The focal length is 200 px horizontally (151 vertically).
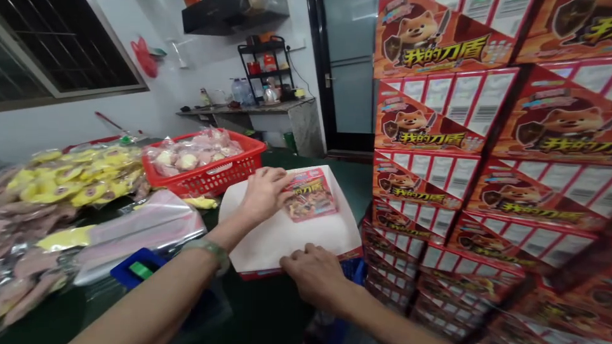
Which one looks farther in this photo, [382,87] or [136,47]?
[136,47]

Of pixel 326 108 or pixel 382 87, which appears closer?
pixel 382 87

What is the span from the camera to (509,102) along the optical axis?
26.6cm

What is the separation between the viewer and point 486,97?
0.892ft

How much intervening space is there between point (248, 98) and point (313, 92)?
0.699 meters

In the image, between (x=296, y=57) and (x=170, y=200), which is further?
(x=296, y=57)

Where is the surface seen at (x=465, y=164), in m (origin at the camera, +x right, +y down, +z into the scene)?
(0.249, -0.020, 0.345)

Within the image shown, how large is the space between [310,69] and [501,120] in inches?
67.95

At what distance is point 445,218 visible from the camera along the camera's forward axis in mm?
459

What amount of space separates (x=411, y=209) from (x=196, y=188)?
52.5 cm

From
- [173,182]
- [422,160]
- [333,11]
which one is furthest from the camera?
[333,11]

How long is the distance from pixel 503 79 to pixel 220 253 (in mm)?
439

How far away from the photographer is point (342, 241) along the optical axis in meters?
0.415

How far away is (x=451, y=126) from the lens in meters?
0.309

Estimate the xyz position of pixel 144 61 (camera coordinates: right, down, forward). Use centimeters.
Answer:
(-160.9, -145.9, 168.5)

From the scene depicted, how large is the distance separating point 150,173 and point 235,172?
214 millimetres

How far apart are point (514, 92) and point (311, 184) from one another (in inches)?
12.52

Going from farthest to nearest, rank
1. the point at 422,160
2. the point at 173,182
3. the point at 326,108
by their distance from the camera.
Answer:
1. the point at 326,108
2. the point at 173,182
3. the point at 422,160

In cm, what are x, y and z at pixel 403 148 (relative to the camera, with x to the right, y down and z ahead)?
(16.7, -5.7, 36.5)

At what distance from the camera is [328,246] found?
40.9 centimetres

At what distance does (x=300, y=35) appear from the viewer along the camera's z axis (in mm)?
1416

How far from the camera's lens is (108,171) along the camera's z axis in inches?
24.91

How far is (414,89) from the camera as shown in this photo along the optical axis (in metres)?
0.291
